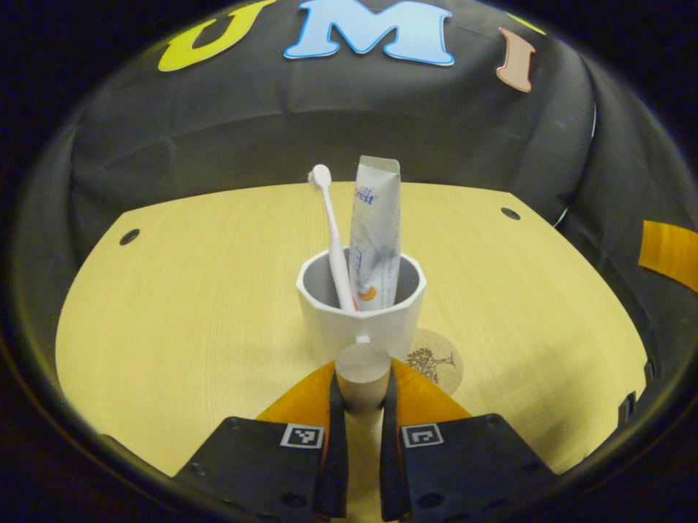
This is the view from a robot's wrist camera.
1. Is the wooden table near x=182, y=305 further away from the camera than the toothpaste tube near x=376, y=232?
Yep
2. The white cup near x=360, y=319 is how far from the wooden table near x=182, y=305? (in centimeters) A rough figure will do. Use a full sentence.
The vector from the wooden table near x=182, y=305 to the white cup near x=360, y=319 has a length of 26 centimeters.
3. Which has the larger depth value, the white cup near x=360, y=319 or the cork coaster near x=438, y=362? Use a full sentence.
From the camera's viewpoint, the farther of the white cup near x=360, y=319 and the cork coaster near x=438, y=362 is the cork coaster.
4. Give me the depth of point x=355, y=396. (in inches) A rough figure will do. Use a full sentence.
Point x=355, y=396 lies at roughly 3 inches from the camera.
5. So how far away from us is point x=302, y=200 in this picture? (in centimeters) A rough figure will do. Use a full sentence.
Point x=302, y=200 has a depth from the camera of 46 centimeters.
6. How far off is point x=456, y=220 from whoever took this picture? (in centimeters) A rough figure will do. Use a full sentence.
Point x=456, y=220 sits 43 centimeters from the camera.
